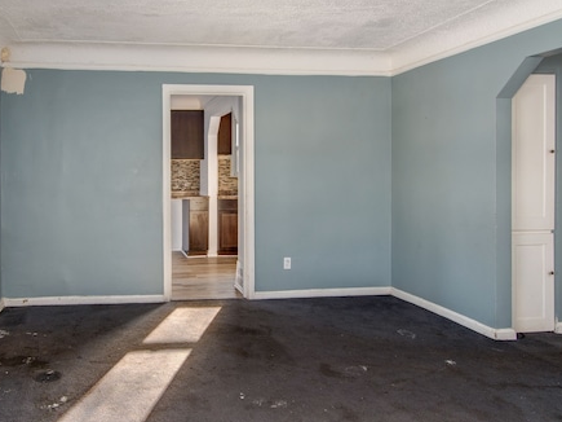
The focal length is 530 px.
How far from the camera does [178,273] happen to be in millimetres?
6291

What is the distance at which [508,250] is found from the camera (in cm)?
390

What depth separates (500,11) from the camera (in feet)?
11.9

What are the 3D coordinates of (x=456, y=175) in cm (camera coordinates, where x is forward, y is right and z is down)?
(425, 138, -28)

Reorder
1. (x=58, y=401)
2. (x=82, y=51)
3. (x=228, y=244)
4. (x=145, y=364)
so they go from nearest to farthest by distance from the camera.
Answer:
(x=58, y=401)
(x=145, y=364)
(x=82, y=51)
(x=228, y=244)

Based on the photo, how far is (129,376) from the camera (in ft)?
9.86

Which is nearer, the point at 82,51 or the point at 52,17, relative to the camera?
the point at 52,17

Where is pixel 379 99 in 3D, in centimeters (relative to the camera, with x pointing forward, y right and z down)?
(512, 94, -108)

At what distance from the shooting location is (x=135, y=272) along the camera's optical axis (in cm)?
475

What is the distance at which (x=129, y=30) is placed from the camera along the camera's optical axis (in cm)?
397

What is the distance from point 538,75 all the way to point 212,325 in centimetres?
304

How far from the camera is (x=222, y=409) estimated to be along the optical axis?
8.53ft

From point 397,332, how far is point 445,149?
1523mm

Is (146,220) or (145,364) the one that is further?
(146,220)

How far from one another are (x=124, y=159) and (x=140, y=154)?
0.15m

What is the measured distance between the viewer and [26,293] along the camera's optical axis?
453 centimetres

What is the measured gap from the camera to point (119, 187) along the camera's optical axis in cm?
468

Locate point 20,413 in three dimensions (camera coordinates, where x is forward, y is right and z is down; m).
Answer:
(2.49, -1.27, 0.98)

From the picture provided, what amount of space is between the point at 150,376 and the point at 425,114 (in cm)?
311

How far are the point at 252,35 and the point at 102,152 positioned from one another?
66.3 inches

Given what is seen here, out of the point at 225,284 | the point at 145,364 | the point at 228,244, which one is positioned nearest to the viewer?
the point at 145,364

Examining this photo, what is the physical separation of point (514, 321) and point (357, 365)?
1475 millimetres

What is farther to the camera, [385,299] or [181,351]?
[385,299]
